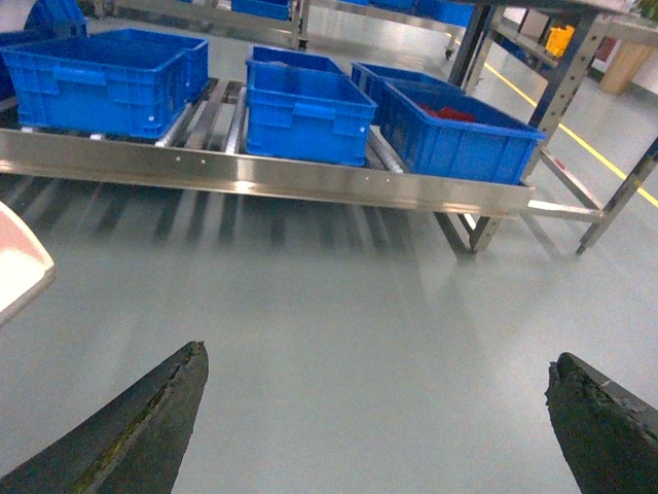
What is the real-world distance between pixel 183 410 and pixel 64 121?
1147mm

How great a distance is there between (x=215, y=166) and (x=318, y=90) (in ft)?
1.789

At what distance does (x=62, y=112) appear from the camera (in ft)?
3.195

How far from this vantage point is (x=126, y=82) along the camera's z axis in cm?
95.5

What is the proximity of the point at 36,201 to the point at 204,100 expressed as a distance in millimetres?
661

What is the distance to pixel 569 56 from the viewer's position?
1065mm

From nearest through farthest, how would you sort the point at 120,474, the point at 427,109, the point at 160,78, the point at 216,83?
the point at 120,474
the point at 160,78
the point at 427,109
the point at 216,83

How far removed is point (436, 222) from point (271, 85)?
0.812m

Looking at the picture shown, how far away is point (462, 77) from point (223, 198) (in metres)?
1.082

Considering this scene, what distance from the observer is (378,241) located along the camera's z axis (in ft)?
4.871

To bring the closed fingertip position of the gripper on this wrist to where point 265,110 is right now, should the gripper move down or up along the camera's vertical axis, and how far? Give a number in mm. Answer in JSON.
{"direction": "up", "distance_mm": 364}

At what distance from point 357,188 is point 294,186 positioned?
0.160 metres

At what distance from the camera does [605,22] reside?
0.992 meters

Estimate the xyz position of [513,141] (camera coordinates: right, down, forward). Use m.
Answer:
(0.476, -0.304, 1.090)

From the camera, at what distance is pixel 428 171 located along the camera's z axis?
43.78 inches

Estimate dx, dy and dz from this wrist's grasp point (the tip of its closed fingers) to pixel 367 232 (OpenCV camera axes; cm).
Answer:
(11.2, -11.0, 142.0)

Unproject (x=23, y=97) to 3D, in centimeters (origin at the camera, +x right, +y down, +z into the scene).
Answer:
(-71.9, -36.7, 94.8)

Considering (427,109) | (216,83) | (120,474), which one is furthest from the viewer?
(216,83)

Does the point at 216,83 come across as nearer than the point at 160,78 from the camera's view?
No

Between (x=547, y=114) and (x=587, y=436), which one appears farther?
(x=547, y=114)

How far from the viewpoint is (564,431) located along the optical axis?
91 millimetres

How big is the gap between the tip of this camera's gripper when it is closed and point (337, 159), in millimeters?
1006

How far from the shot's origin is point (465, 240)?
5.203 ft

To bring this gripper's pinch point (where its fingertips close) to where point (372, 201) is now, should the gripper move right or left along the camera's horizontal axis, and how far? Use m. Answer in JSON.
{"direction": "right", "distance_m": 0.090}

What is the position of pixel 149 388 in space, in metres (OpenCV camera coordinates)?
(-0.036, 0.026, 0.080)

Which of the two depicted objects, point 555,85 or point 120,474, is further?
point 555,85

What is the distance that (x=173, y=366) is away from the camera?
8.7 centimetres
